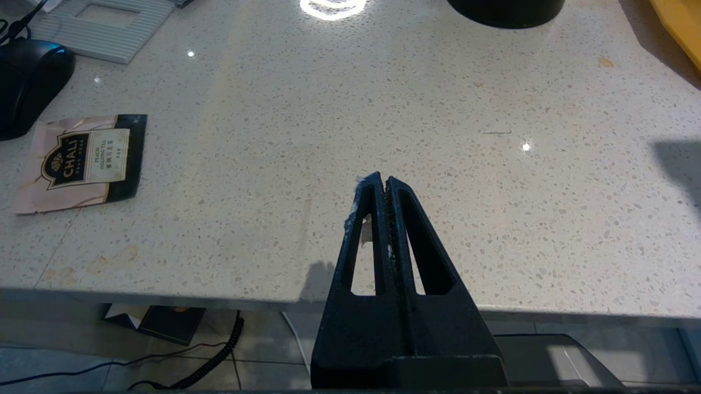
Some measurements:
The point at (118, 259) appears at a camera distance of 25.6 centimetres.
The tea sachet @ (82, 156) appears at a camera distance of 29.0 centimetres.
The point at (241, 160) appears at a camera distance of 29.6 centimetres.
